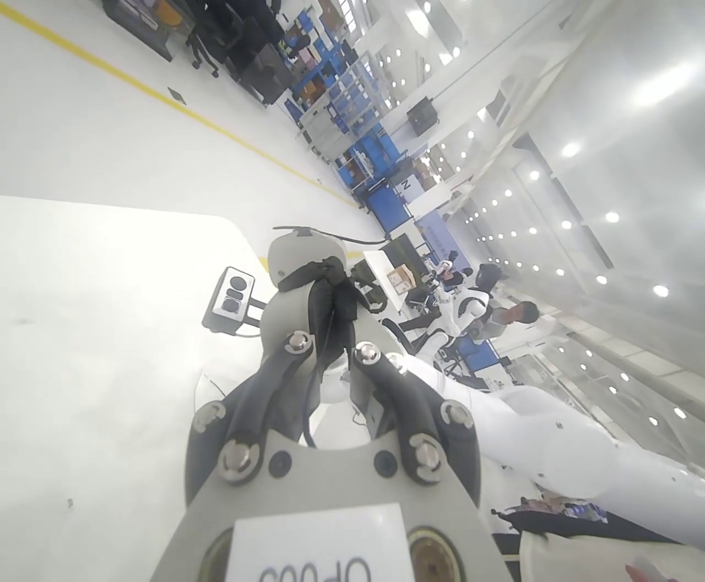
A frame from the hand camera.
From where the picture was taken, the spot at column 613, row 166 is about 412 centimeters away.
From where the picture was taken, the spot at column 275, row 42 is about 330 centimeters away.
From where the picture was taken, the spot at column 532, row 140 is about 551 centimeters away.
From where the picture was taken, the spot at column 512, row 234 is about 673 centimeters away.
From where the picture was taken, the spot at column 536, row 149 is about 554 centimeters away.
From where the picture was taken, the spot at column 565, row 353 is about 576 centimeters away.
